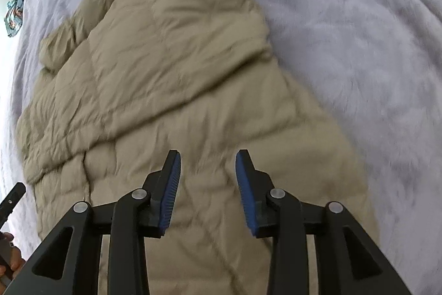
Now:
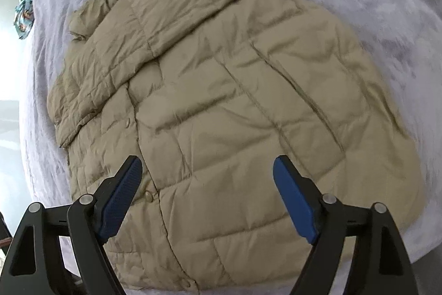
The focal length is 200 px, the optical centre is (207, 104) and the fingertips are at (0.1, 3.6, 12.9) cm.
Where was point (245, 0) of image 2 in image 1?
[225, 93]
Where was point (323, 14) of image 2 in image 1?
[330, 137]
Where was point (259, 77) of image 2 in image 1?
[223, 211]
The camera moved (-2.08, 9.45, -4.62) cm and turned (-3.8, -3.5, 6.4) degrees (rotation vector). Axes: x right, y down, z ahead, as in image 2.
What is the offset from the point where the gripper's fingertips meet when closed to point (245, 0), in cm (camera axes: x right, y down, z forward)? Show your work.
Match in image 1: (225, 93)
Lens distortion: too large to triangulate
Depth by eye ≈ 19.9 cm
Right of the camera ≈ 4.2 cm
Down from the camera ≈ -11.6 cm
Offset = (right, down, depth) - fingertips = (4.2, -11.6, 19.9) - (0.1, 3.6, 12.9) = (4.1, -15.2, 7.0) cm
Would closing now pinch that exact spot? no
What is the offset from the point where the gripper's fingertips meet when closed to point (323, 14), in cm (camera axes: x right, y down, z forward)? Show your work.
Match in image 1: (330, 137)
Lens distortion: too large to triangulate
Depth by eye ≈ 16.4 cm
Right of the camera ≈ 11.8 cm
Down from the camera ≈ -9.2 cm
Offset = (right, down, depth) - fingertips = (11.8, -9.2, 16.4) - (0.1, 3.6, 12.9) = (11.7, -12.8, 3.5) cm
Would closing now pinch that exact spot? no
